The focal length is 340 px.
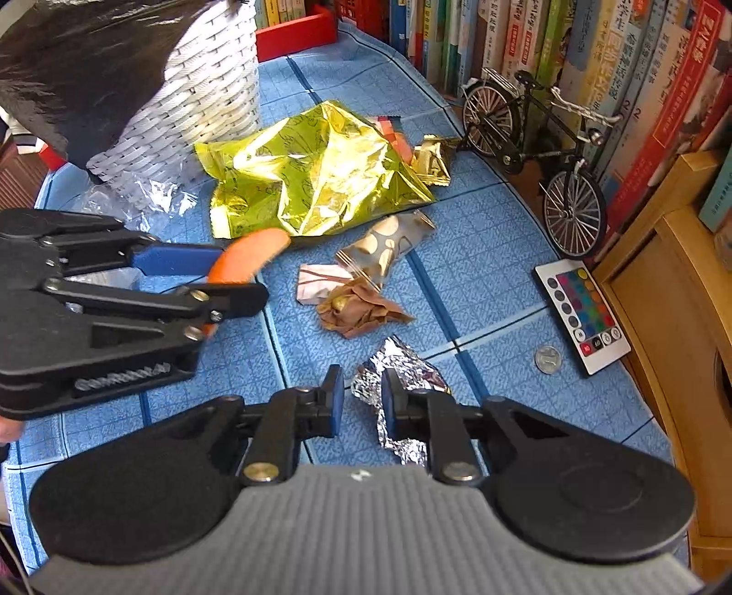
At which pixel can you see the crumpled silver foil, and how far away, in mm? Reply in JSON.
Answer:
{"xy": [409, 370], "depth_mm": 189}

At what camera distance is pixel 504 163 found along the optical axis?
23.6cm

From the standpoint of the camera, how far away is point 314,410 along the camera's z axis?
0.091 meters

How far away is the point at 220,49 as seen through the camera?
0.602 feet

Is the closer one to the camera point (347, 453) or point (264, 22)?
point (347, 453)

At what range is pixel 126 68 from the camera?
0.138 meters

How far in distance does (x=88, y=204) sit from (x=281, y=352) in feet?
0.718

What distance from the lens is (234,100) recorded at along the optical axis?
23.5cm

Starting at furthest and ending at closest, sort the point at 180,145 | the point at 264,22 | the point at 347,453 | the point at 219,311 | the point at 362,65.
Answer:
the point at 264,22 > the point at 362,65 > the point at 180,145 > the point at 347,453 > the point at 219,311

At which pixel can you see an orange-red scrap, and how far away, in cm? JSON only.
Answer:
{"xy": [400, 142], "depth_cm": 26.9}

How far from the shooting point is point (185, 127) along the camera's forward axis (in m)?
0.216

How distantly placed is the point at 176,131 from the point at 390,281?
0.200 m

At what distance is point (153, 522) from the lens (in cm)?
3.7

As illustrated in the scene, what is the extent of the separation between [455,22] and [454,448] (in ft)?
1.198

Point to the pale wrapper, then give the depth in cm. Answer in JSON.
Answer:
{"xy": [320, 284], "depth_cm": 21.6}

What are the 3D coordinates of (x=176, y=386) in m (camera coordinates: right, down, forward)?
(-0.125, 0.064, 0.199)

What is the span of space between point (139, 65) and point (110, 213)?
0.471ft

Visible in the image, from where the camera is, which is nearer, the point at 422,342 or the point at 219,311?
the point at 219,311

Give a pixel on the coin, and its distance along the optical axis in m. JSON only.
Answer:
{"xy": [548, 359], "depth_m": 0.192}

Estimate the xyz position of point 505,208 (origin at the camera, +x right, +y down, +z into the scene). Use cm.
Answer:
(11.2, -6.5, 24.6)

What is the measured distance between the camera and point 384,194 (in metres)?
0.228
